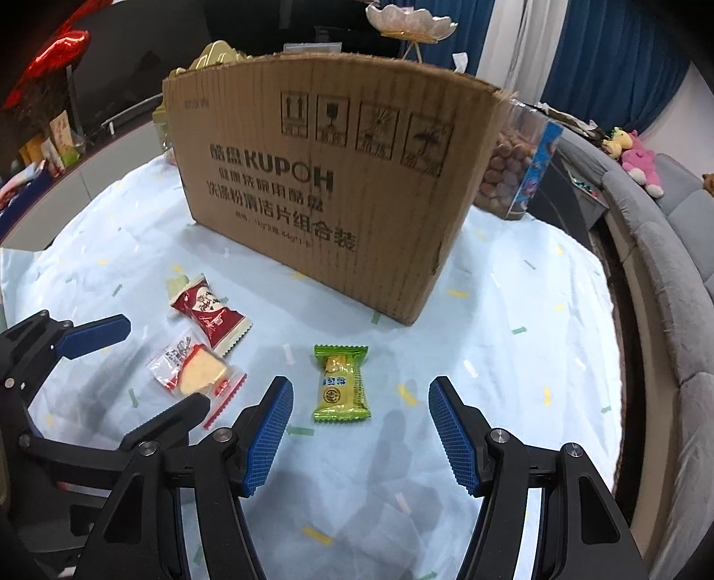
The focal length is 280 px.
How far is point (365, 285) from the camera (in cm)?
17.4
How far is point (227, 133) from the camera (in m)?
0.129
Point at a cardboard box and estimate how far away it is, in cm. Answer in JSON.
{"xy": [346, 167], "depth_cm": 11.6}
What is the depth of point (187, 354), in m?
0.148
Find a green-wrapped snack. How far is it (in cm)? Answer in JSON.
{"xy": [343, 401], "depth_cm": 14.3}
